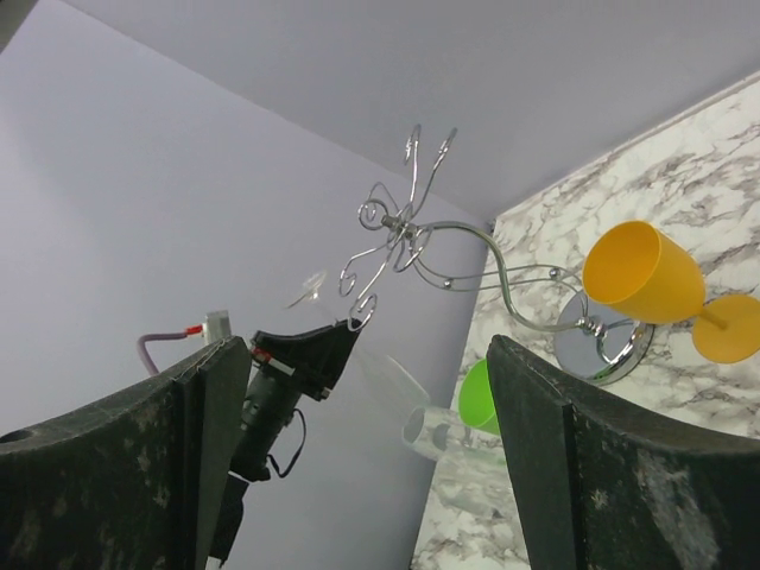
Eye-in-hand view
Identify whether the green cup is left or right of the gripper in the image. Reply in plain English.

Measured against the claw, the green cup lies right.

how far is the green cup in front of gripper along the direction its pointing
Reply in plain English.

Along the gripper's pointing direction, the green cup lies ahead of the fingertips by 0.173 m.

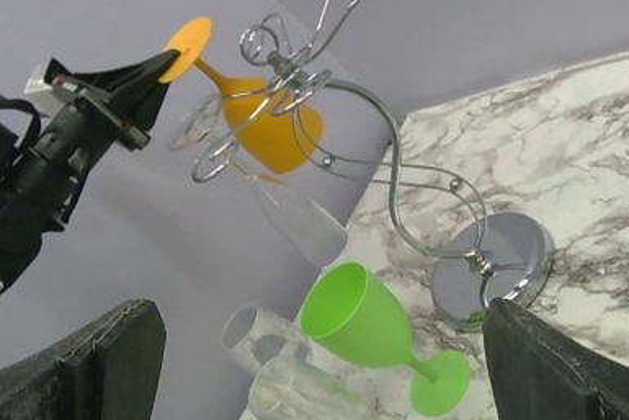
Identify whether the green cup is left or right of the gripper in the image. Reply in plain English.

Measured against the claw, the green cup lies right.

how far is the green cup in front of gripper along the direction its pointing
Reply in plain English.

Along the gripper's pointing direction, the green cup lies ahead of the fingertips by 0.220 m.

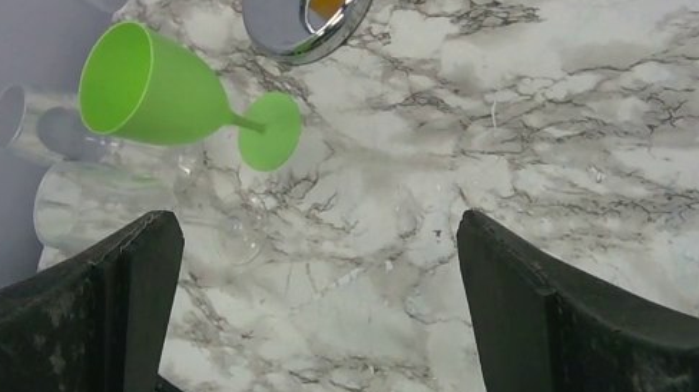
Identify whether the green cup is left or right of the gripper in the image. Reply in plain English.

Measured against the claw, the green cup lies left.

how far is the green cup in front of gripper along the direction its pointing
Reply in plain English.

Along the gripper's pointing direction, the green cup lies ahead of the fingertips by 0.187 m.

